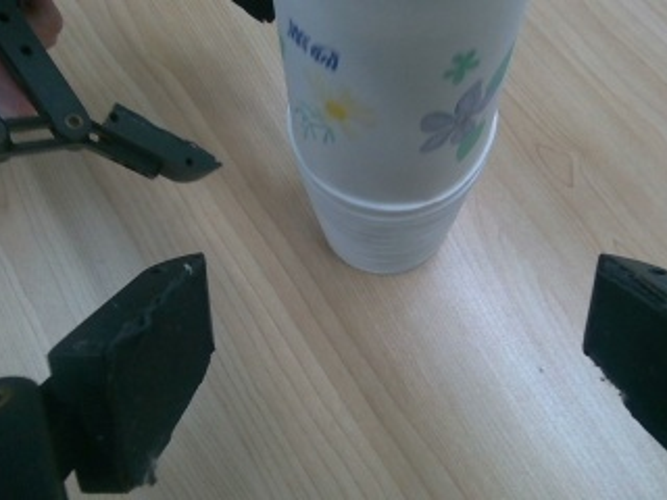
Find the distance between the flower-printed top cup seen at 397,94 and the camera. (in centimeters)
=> 10.4 cm
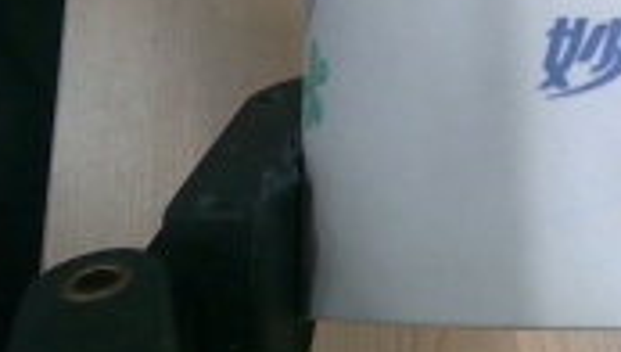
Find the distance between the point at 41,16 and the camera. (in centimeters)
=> 28.9 cm
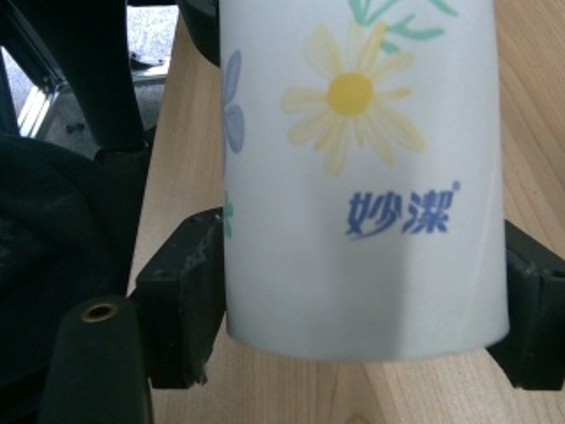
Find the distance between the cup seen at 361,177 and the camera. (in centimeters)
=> 6.2 cm
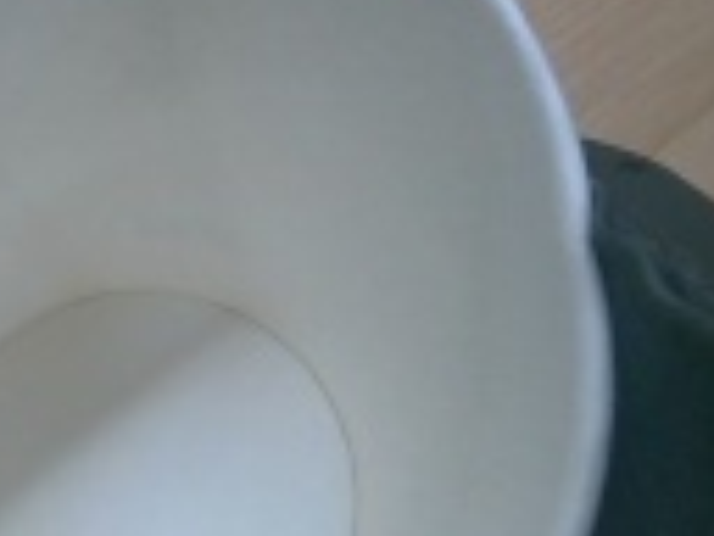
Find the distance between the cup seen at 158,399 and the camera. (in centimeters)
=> 14.4 cm
